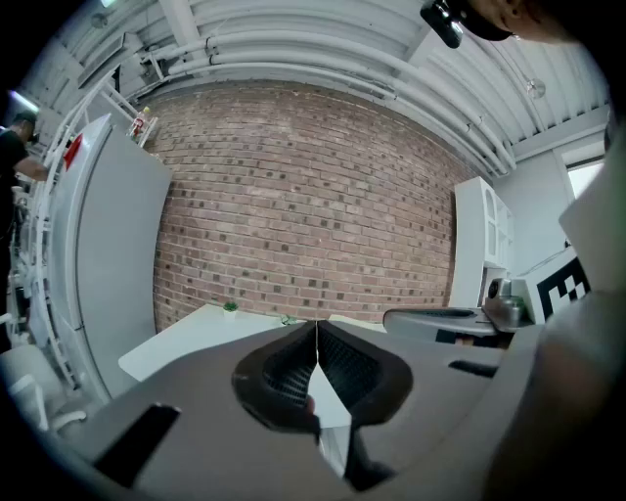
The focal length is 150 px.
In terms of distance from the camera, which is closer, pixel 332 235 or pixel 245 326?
pixel 245 326

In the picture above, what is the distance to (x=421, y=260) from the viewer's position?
0.956 m

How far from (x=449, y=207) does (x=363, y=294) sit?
3.685 ft

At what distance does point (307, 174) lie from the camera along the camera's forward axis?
84.7 centimetres

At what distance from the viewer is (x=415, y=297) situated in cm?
94.5

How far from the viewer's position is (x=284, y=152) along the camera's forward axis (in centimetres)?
82.8

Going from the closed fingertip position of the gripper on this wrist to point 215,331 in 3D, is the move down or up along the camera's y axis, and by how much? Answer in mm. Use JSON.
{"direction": "down", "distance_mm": 300}

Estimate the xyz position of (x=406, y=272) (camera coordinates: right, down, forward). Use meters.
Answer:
(0.646, 0.163, 0.934)

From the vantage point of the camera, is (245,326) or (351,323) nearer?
(245,326)

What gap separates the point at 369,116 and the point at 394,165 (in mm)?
485

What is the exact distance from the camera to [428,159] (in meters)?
1.008

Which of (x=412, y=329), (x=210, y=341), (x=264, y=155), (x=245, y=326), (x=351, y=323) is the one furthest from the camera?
(x=264, y=155)

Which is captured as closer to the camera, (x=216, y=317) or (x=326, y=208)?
(x=216, y=317)

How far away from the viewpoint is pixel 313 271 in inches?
33.16

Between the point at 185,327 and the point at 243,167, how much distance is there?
2.959 feet

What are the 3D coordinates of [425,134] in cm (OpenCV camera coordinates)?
(109.7, -113.1, 102.3)

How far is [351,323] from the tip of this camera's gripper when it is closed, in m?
0.721

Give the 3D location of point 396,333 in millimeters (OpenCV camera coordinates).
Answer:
(77, 78, 117)

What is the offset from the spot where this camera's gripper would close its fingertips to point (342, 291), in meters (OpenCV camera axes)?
(0.164, 0.199, 0.755)

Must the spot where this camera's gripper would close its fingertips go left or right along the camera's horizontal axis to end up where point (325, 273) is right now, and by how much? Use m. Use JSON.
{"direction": "right", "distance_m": 0.056}

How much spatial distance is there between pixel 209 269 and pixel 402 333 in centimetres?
94.7

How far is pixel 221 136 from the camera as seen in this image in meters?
0.769

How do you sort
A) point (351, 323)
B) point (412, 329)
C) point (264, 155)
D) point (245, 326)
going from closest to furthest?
point (412, 329) < point (245, 326) < point (351, 323) < point (264, 155)

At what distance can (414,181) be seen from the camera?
968mm

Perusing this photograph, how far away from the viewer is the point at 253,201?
2.625 ft

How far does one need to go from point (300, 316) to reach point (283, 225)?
542mm

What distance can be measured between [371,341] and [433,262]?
1.282m
